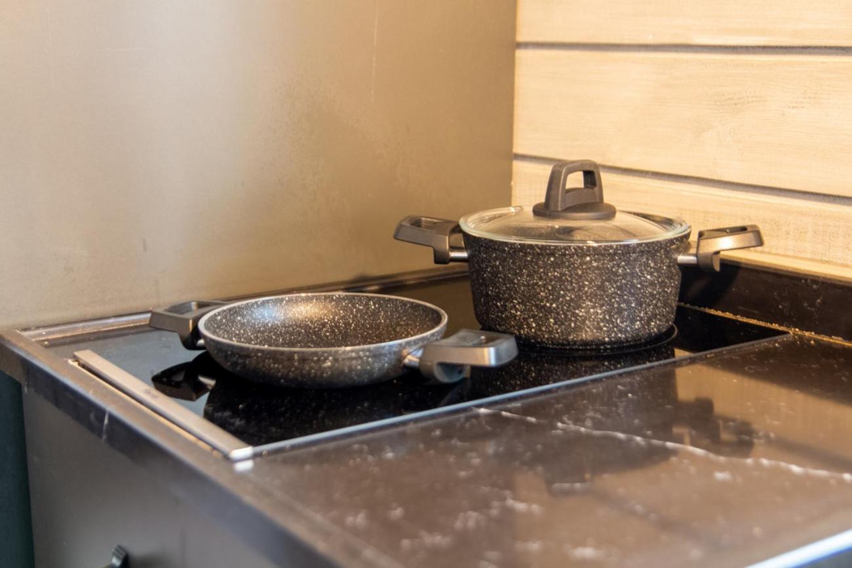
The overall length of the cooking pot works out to 0.35 m.
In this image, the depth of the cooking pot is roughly 1.37 m.
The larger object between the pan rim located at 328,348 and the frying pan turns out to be the frying pan.
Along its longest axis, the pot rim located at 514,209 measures 0.23 m.
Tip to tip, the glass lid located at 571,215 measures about 0.23 m.
